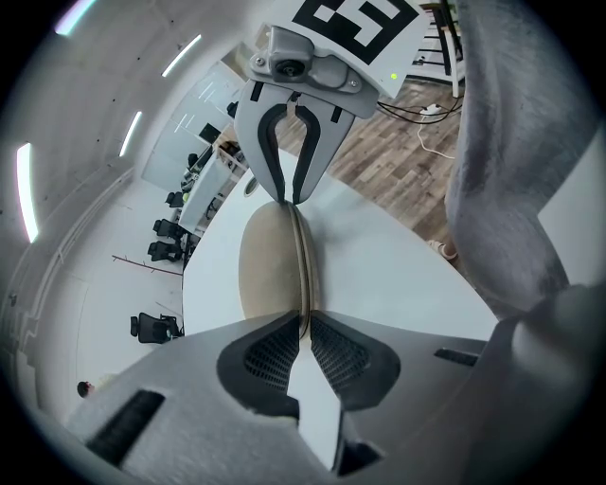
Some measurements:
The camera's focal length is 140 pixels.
Operator: Could you estimate how far pixel <402, 170> is from the camera? Roughly is fine.
Robot: 33 inches
Operator: Pick the nearer of pixel <367, 315> and pixel <211, 191>.
Robot: pixel <367, 315>
Operator: how far is pixel <402, 170> from pixel <284, 134> in real life
Roughly is fine.
Robot: 84 inches
Operator: For the log: distance between pixel <367, 315> and pixel <178, 317>? Roughly is fine.
Robot: 143 inches
Operator: Determine whether pixel <284, 134> is positioned farther from the camera than pixel <237, 307>. Answer yes or no.
Robot: yes
Operator: Less than 200 inches between the lens and pixel <178, 317>? Answer yes or no.
Robot: yes
Operator: Give me the depth of pixel <381, 134>. Roughly is fine.
Robot: 41 inches
